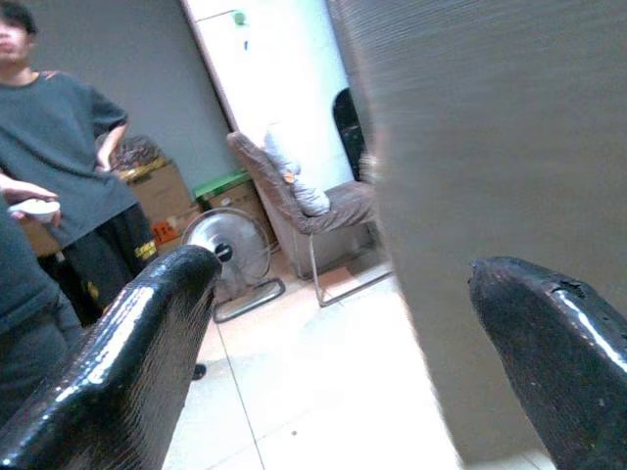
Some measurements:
point (564,396) depth = 2.8 inches
point (151,284) depth = 2.9 inches
point (183,279) depth = 3.2 inches
point (603,410) depth = 2.4 inches
point (89,346) depth = 2.4 inches
